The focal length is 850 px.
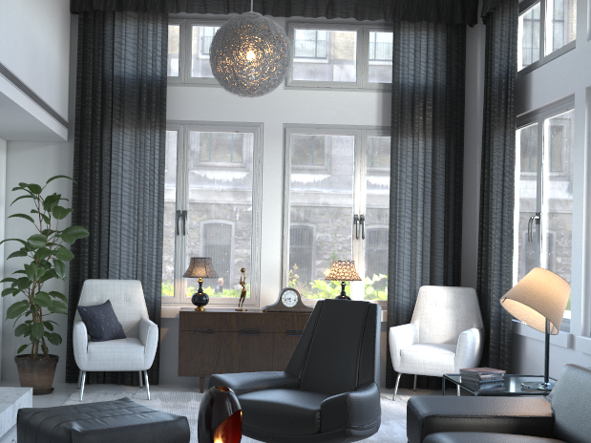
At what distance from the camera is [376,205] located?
22.5 ft

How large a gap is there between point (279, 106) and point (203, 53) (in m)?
0.73

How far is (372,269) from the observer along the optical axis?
685 centimetres

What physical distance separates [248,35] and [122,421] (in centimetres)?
253

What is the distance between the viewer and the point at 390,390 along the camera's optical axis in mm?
6646

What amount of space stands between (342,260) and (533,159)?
166 cm

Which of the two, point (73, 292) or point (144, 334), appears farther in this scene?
point (73, 292)

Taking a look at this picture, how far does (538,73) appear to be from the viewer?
19.4 feet

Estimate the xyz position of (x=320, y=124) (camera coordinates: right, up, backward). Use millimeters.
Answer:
(195, 774, -6820)

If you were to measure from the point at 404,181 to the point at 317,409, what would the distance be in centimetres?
317

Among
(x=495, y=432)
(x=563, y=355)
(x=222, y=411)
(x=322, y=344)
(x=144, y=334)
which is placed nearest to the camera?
(x=222, y=411)

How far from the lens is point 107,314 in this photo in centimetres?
604

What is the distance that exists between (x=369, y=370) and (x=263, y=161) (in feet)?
9.19

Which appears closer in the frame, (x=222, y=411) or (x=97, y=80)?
(x=222, y=411)

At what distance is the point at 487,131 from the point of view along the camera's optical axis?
657cm

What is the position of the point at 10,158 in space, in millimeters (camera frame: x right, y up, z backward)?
(-2247, 501, -6548)

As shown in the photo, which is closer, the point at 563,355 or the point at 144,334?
the point at 563,355

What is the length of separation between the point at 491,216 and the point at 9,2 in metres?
3.76

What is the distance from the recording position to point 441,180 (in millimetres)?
6783

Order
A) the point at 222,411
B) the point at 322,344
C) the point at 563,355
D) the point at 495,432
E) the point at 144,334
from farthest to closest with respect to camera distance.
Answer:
the point at 144,334 > the point at 563,355 > the point at 322,344 > the point at 495,432 > the point at 222,411

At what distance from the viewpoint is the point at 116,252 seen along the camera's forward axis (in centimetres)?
651

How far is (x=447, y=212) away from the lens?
6.75 meters

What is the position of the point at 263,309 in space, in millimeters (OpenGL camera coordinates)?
(-245, -664, -6340)
